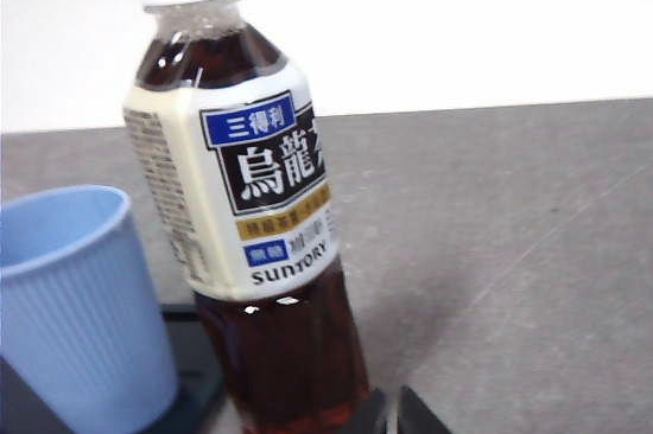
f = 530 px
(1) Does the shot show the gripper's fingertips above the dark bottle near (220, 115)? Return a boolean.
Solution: False
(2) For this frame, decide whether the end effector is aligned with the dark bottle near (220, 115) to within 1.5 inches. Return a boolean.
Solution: False
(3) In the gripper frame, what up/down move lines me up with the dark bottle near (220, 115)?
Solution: 2.3 inches up
